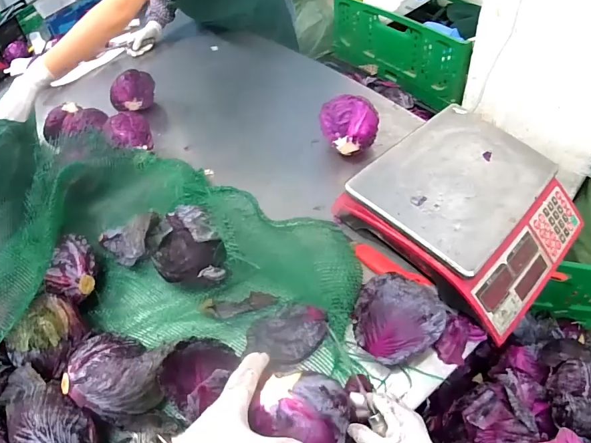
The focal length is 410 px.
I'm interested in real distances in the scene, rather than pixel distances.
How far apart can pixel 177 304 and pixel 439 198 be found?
41.3cm

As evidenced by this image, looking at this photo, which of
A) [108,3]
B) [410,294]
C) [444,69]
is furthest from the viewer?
[444,69]

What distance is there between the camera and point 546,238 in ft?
1.79

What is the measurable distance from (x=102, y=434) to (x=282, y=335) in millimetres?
283

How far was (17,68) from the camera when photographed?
4.106 ft

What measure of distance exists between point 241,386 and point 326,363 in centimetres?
15.2

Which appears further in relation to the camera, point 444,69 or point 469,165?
point 444,69

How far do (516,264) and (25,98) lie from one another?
924 millimetres

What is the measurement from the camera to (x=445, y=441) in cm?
58.9

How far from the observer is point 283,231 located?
0.56m

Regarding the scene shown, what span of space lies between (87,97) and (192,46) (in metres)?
0.36

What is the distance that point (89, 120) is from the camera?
0.80 meters

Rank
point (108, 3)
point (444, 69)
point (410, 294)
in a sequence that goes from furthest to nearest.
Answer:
point (444, 69), point (108, 3), point (410, 294)

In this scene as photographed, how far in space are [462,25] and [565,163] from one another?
701 millimetres

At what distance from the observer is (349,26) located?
1461 millimetres

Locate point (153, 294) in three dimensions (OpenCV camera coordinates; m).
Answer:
(-0.224, 0.110, 0.610)

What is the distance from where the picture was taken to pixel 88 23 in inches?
27.03

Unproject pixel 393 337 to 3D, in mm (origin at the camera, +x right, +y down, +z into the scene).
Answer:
(134, 155, 528)

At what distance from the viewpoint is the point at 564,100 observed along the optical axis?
3.225 feet

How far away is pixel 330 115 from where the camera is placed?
0.70m

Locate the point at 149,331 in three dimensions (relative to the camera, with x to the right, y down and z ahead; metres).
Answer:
(-0.219, 0.160, 0.569)
